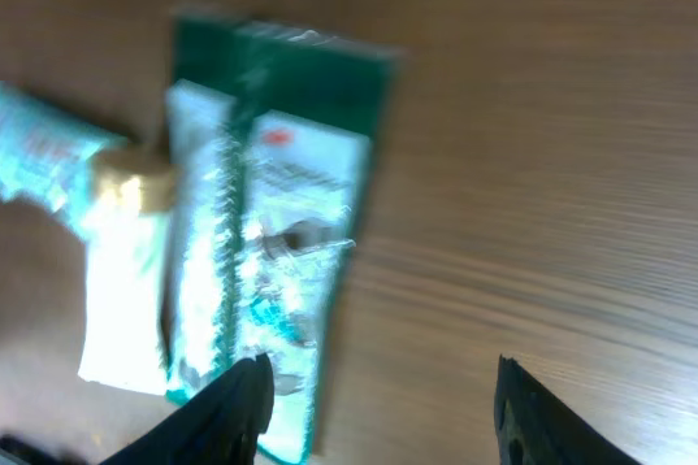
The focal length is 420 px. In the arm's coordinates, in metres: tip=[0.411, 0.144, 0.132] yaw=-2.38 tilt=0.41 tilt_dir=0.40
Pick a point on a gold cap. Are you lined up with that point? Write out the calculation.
Gold cap: at (133, 173)
Where the gripper would land: (476, 227)
Offset right in the image: about -0.199 m
Offset up in the image: about 0.020 m
Image right, in the arm's axes = (cos(yaw), sin(yaw)) = (cos(-2.38), sin(-2.38)) = (-0.724, -0.690)
Image up, in the arm's axes = (-sin(yaw), cos(yaw)) = (0.690, -0.724)
Move = offset right * image right + offset up * image up = -0.199 * (-0.724, -0.690) + 0.020 * (0.690, -0.724) = (0.158, 0.123) m
New position = tip + move = (0.411, 0.144) + (0.158, 0.123) = (0.569, 0.267) m
Length of the move = sqrt(0.158^2 + 0.123^2) = 0.200 m
Lined up (within 0.02 m)? 0.200 >= 0.02, so no
